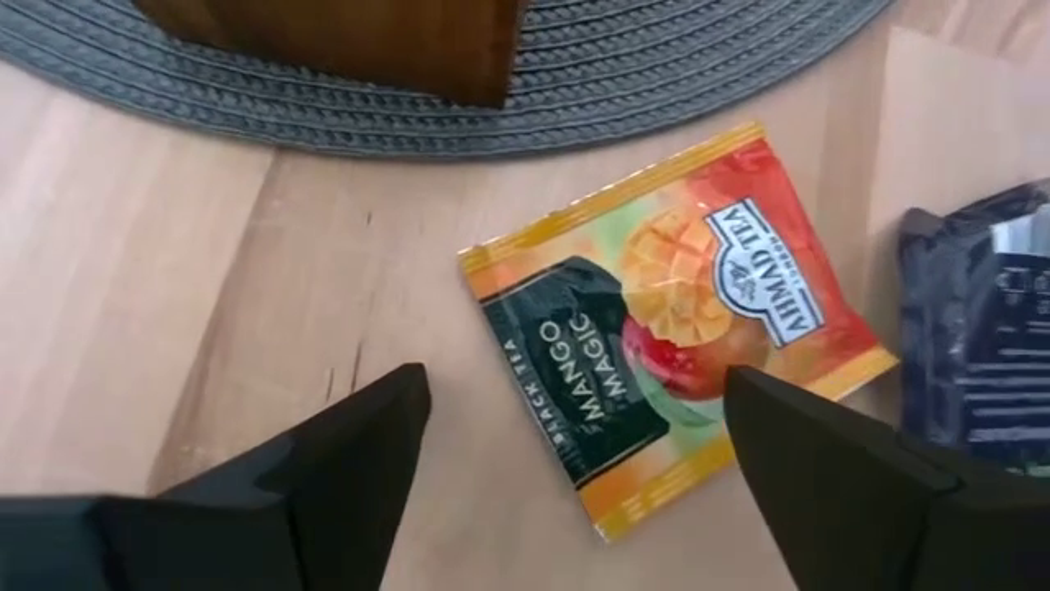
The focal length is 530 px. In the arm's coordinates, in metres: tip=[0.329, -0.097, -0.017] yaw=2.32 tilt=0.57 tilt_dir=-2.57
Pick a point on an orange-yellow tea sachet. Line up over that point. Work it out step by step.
Orange-yellow tea sachet: pixel (665, 284)
Where the gripper would land: (578, 392)
Error right in the image ≈ 0.015 m
Error up in the image ≈ 0.020 m
Image right, in the arm's axes = (cos(yaw), sin(yaw)) = (cos(2.32), sin(2.32)) = (-0.681, 0.732)
Image up, in the arm's axes = (-sin(yaw), cos(yaw)) = (-0.732, -0.681)
Move = error right · image right + error up · image up = 0.015 · (-0.681, 0.732) + 0.020 · (-0.732, -0.681) = (-0.025, -0.003) m
New position = tip + move = (0.329, -0.097) + (-0.025, -0.003) = (0.304, -0.100) m
Length of the move = √((-0.025)² + (-0.003)²) = 0.025 m
Lined up before the move (within 0.02 m)? 0.025 ≥ 0.02, so no
